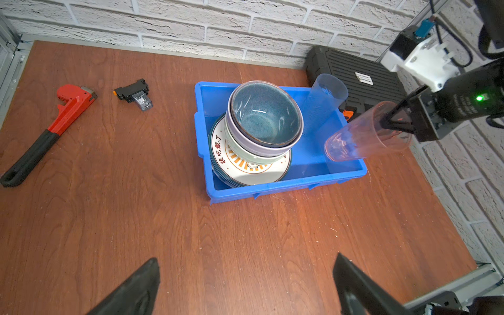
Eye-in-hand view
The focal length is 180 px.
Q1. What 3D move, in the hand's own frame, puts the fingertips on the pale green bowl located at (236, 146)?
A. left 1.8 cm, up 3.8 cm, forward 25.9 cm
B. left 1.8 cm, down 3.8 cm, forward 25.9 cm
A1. B. left 1.8 cm, down 3.8 cm, forward 25.9 cm

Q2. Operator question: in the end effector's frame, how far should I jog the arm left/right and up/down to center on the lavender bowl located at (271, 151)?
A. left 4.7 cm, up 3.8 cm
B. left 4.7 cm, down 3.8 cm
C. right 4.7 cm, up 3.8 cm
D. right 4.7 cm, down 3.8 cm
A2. D. right 4.7 cm, down 3.8 cm

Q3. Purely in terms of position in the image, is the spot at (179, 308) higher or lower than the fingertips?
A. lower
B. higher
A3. A. lower

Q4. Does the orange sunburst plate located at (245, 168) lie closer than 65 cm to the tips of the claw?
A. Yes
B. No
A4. A. Yes

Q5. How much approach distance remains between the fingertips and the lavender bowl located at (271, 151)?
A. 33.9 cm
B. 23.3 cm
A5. B. 23.3 cm

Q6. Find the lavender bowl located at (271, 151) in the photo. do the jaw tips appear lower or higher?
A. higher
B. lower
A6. B. lower

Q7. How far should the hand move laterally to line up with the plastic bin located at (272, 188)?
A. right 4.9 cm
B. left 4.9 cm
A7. A. right 4.9 cm

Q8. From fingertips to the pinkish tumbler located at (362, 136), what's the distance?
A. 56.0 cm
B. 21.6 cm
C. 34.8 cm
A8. C. 34.8 cm

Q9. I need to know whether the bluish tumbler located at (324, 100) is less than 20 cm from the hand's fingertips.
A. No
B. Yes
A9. A. No

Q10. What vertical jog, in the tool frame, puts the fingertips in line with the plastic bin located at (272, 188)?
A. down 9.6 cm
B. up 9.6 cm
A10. A. down 9.6 cm

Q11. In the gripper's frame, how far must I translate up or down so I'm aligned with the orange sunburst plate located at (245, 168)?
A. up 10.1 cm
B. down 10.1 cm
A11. B. down 10.1 cm

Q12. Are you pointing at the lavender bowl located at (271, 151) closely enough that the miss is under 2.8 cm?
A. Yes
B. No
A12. B. No

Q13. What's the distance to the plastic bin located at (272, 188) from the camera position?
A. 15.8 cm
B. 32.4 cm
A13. B. 32.4 cm

